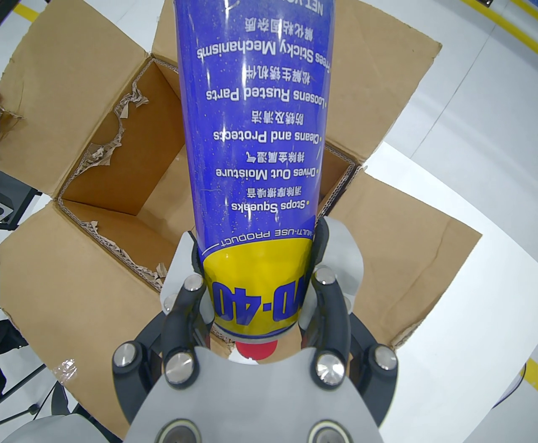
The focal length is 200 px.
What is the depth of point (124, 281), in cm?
22.3
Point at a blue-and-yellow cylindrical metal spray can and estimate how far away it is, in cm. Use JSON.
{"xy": [256, 126], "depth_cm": 6.8}
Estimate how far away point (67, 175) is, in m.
0.249
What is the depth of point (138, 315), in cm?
21.5
